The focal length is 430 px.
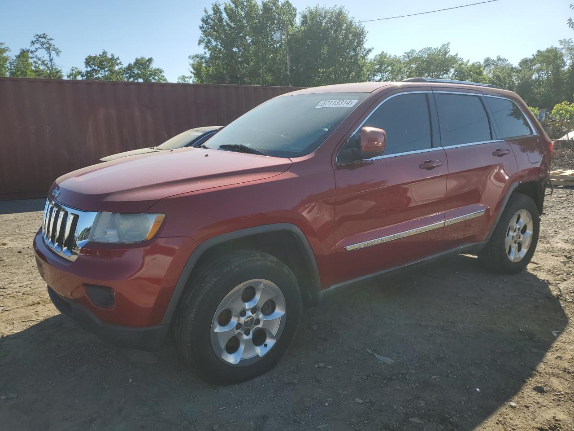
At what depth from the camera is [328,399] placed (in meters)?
2.47

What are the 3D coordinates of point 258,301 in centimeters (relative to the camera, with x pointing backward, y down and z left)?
(-254, 51, 17)

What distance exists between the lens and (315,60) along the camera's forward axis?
119 ft

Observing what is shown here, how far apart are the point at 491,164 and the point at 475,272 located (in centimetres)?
122

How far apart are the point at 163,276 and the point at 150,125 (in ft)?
32.6

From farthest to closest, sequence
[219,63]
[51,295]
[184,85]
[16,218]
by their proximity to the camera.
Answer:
[219,63], [184,85], [16,218], [51,295]

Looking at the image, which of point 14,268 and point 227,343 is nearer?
point 227,343

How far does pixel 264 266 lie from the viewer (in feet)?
8.11

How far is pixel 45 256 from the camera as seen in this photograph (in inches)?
101

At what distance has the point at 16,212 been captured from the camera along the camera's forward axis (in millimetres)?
8273

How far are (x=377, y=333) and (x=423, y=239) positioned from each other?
2.60 feet

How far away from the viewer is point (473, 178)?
11.9ft

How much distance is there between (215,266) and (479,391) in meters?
1.70

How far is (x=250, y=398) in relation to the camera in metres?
2.47

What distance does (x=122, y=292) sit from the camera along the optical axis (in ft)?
7.07

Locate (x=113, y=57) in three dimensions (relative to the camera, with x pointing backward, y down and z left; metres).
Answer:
(-55.47, -20.30, 22.38)

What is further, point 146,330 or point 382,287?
point 382,287

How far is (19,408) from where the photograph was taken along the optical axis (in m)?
2.39

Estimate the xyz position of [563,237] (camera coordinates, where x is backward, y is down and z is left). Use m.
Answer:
(-5.48, 0.28, -3.52)

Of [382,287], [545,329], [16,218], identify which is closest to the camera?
[545,329]

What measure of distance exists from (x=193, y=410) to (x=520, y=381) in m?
1.96

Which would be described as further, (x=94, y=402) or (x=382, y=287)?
(x=382, y=287)

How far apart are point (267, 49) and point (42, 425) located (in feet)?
128
